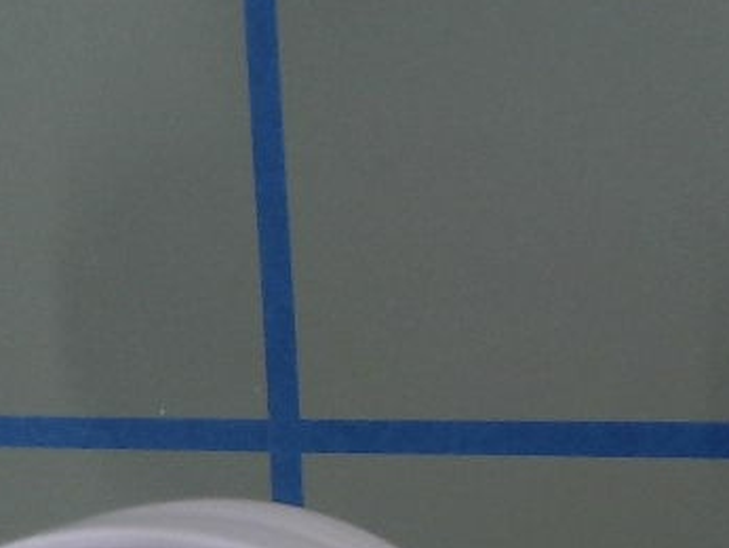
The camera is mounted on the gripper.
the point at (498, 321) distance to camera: 26.9 centimetres
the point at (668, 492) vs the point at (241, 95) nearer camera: the point at (668, 492)
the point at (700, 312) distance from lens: 25.0 centimetres
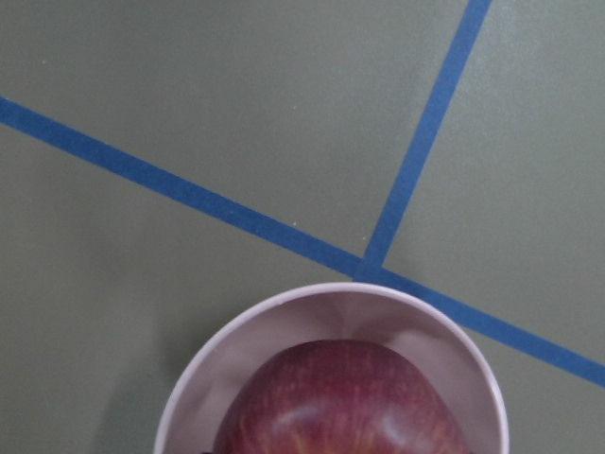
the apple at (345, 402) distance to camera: 13.5 centimetres
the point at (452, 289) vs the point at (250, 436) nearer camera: the point at (250, 436)
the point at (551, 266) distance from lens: 21.3 centimetres
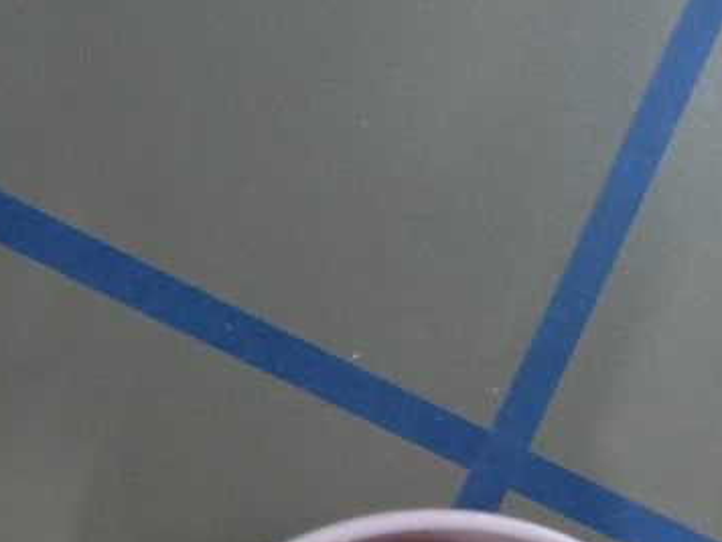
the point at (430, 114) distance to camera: 21.5 centimetres
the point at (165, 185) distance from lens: 21.1 centimetres
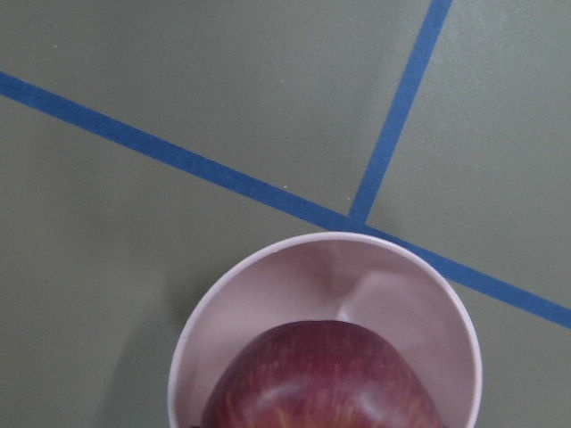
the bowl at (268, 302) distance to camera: 19.2 centimetres
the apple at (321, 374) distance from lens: 12.9 centimetres
